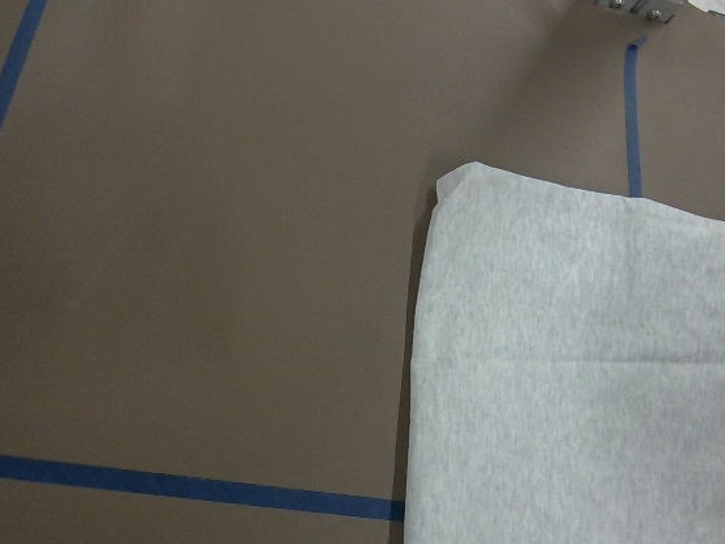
Question: Please tell me whether the surface at column 552, row 233 or the surface at column 224, row 463 is farther from the camera.
1: the surface at column 552, row 233
2: the surface at column 224, row 463
Answer: 1

Question: Please tell me whether the surface at column 560, row 275 or the surface at column 660, row 38 is farther from the camera.
1: the surface at column 660, row 38
2: the surface at column 560, row 275
Answer: 1

Question: Please tell me whether the surface at column 645, row 473 or the surface at column 569, row 34 is farther from the camera.
1: the surface at column 645, row 473
2: the surface at column 569, row 34
Answer: 2

Question: Can you tell if the surface at column 22, row 22 is more than 9 inches away from the camera?
1: No
2: Yes
Answer: 2

Question: Tell me the distance between the surface at column 560, row 275 and the surface at column 552, row 233.
1: 1.1 inches
2: 2.3 inches
3: 0.5 inches
Answer: 1

